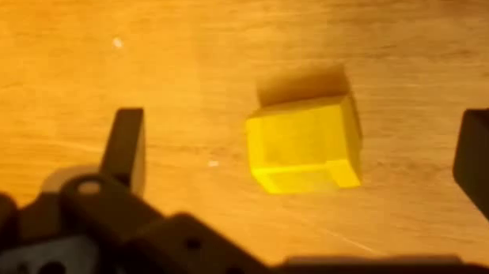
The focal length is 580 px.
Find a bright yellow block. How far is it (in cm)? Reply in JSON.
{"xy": [304, 134], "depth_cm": 23.4}
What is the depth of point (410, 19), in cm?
22.9
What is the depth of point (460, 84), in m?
0.236
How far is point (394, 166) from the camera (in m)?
0.262
